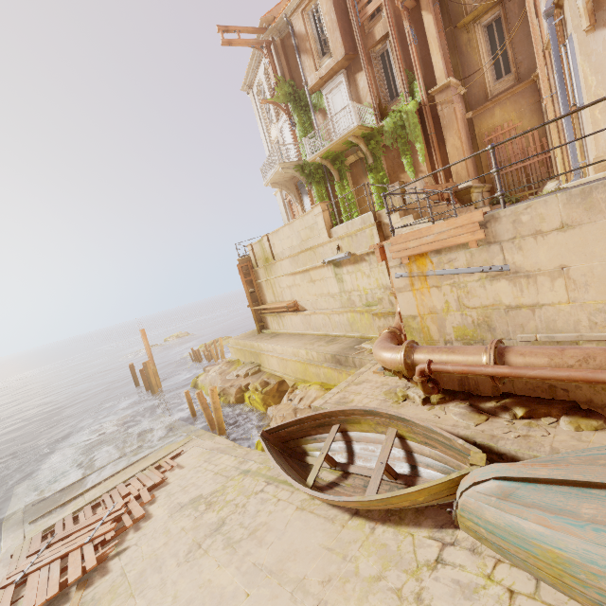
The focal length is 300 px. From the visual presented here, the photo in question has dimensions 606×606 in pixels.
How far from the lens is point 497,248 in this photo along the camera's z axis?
15.9ft

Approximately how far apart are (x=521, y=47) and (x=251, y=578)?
1894 centimetres

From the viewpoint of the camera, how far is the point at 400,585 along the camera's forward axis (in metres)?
3.69

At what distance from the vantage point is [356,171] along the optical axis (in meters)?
17.1

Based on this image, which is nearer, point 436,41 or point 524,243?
point 524,243

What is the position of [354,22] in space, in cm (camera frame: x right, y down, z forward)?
(250, -1362, 1470)

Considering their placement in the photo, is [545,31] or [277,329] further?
[277,329]

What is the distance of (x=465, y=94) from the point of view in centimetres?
1390

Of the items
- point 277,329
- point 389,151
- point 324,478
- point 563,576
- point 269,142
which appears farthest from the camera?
point 269,142

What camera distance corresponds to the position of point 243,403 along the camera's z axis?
1658cm

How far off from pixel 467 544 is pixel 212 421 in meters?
12.4

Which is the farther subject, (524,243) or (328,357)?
(328,357)

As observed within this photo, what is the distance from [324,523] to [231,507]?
277cm

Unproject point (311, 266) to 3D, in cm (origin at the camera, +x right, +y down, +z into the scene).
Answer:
(37, -167, 1391)

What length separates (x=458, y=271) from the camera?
210 inches

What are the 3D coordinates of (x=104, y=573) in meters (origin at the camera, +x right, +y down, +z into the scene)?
(-4.27, 5.82, 6.53)

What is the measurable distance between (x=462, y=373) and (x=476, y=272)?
173 cm

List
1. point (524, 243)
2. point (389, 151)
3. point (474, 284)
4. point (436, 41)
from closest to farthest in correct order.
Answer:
1. point (524, 243)
2. point (474, 284)
3. point (436, 41)
4. point (389, 151)

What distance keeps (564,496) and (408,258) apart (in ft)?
13.6

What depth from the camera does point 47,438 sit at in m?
23.2

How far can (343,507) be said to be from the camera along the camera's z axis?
545 cm

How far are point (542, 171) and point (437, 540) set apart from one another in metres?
14.6

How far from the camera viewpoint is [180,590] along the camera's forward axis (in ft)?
16.6
